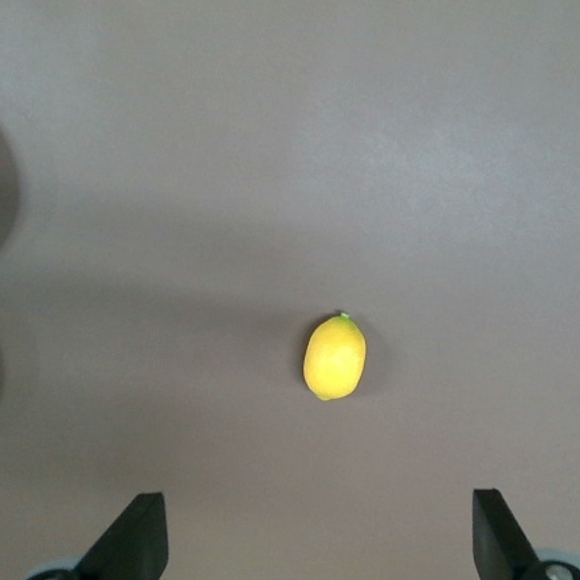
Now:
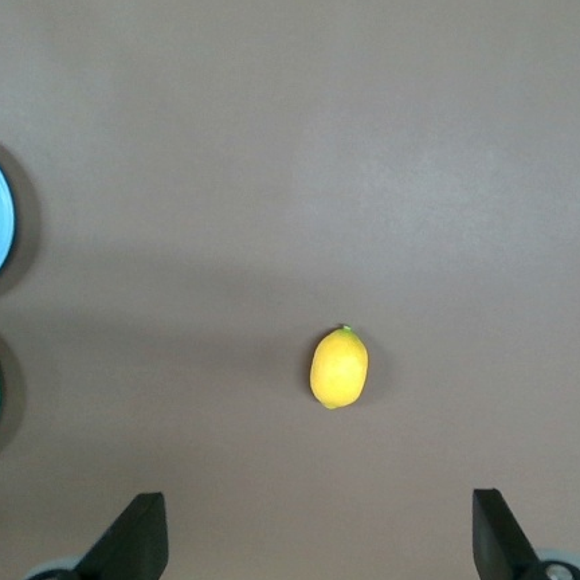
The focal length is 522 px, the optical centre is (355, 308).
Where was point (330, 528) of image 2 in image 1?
[321, 519]
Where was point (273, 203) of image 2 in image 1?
[270, 176]
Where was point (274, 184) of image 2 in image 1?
[272, 156]
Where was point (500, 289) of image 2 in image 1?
[511, 279]
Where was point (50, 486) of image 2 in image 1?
[29, 466]
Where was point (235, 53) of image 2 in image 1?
[233, 7]
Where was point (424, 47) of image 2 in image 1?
[443, 8]
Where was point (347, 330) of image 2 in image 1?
[344, 318]
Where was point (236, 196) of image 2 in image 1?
[231, 168]
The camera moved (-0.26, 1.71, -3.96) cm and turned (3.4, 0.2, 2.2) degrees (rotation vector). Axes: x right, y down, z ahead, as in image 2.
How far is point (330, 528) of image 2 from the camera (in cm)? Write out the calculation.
Same point in image 1: (321, 519)
Lens distortion: small
Without the rotation = (321, 519) rotated by (-3.4, -0.2, -2.2) degrees = (327, 557)
Parallax in y = 557 - 528 = 29 px
Pixels from centre = 557 - 308 = 249 px
Depth = (focal length · move down - pixels from centre · move ahead) / parallax = (522 · 1.71 - 249 · (-3.96)) / 29 = (892.62 - (-986.04)) / 29 = 1878.66 / 29 = 64.8 cm
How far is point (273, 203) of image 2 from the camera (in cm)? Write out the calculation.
Same point in image 1: (270, 176)
Lens distortion: small
Without the rotation = (270, 176) rotated by (-3.4, -0.2, -2.2) degrees = (265, 212)
Parallax in y = 212 - 203 = 9 px, too small to triangulate
Estimated depth ≈ 57.9 cm
